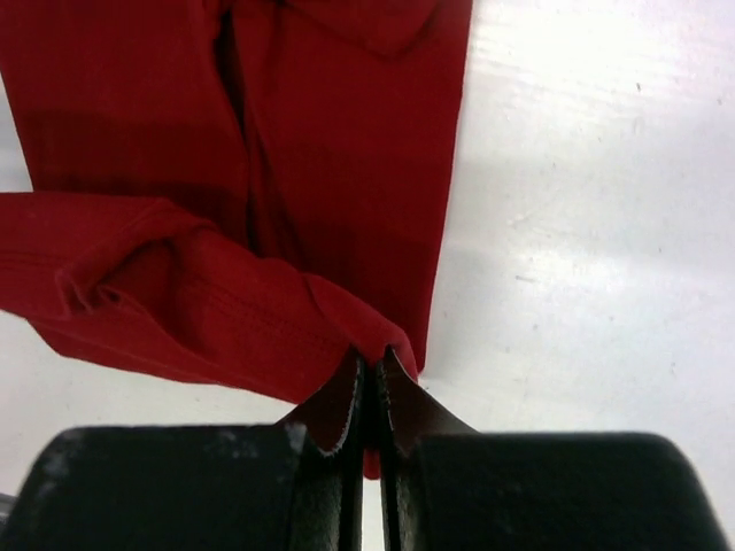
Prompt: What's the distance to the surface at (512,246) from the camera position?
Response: 9.1 inches

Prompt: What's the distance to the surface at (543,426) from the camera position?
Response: 10.7 inches

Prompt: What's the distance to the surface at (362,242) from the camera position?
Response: 9.1 inches

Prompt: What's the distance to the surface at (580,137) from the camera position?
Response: 8.2 inches

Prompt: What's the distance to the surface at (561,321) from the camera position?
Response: 9.6 inches

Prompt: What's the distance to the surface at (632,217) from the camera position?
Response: 8.6 inches

